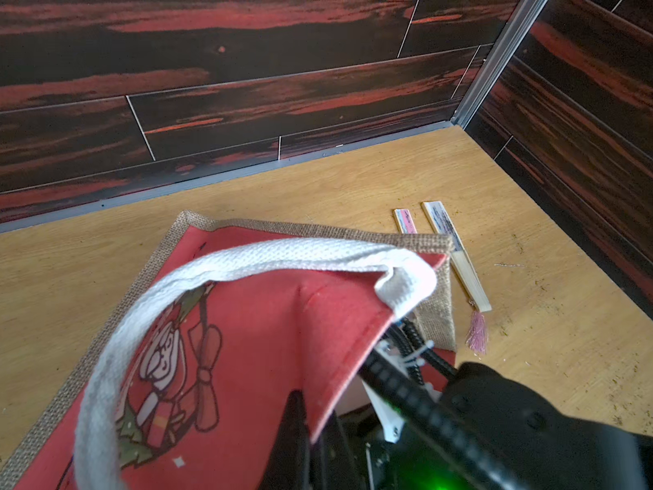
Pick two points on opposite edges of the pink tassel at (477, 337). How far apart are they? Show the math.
Actual span ≈ 5.6 cm
Opposite edges: (474, 351), (483, 315)
Span in pixels = √((483 - 474)² + (351 - 315)²) = 37 px
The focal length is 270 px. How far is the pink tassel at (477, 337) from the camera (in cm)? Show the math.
Distance = focal length × actual span / span in pixels = 270 × 5.6 / 37 = 40.9 cm
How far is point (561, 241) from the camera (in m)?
0.529
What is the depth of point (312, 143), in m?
0.564
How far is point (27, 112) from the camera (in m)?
0.329
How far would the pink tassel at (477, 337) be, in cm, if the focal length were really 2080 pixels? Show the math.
Distance = focal length × actual span / span in pixels = 2080 × 5.6 / 37 = 314.8 cm
